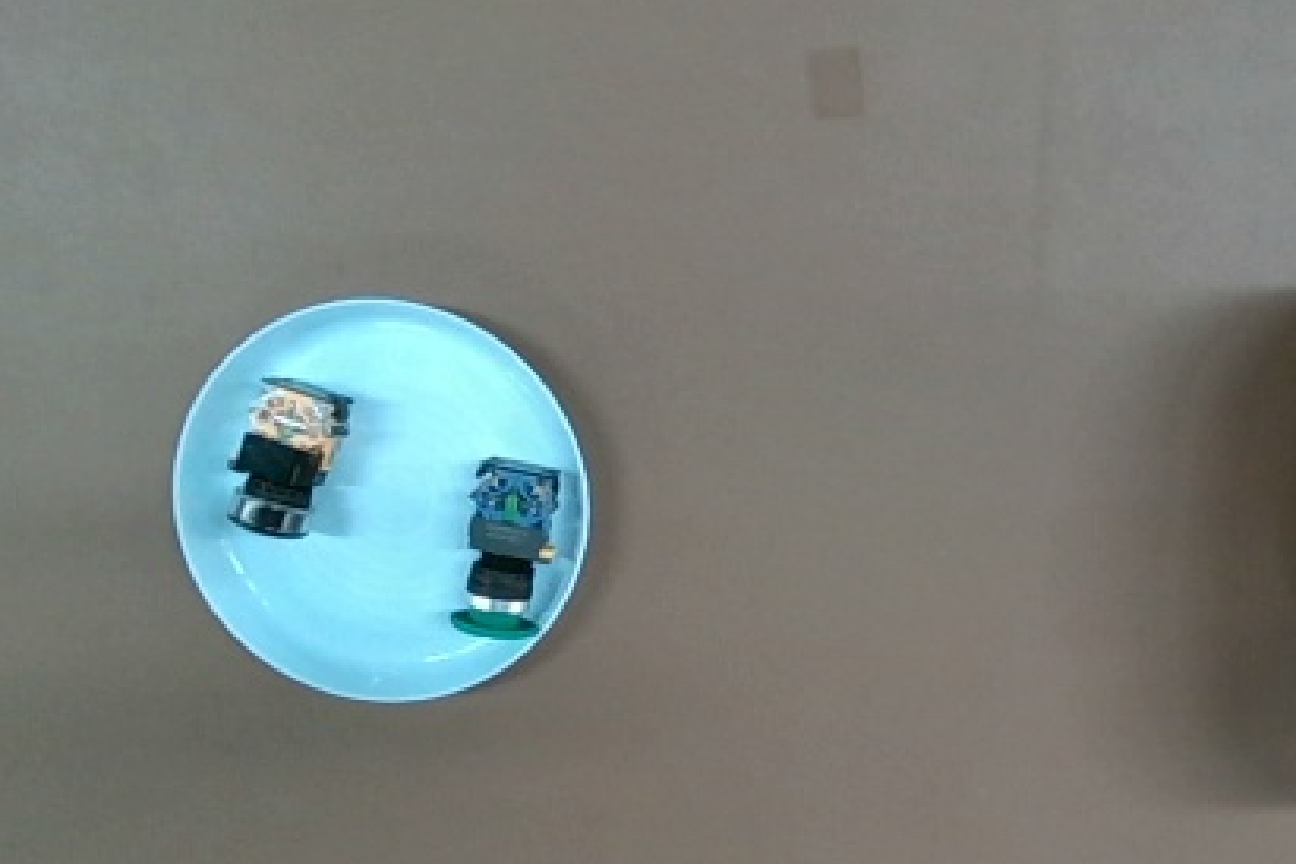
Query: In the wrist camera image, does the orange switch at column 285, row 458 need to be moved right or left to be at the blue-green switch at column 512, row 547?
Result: right
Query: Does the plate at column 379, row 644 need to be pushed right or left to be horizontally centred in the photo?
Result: right
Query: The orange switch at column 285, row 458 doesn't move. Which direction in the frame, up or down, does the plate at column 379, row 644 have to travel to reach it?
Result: up
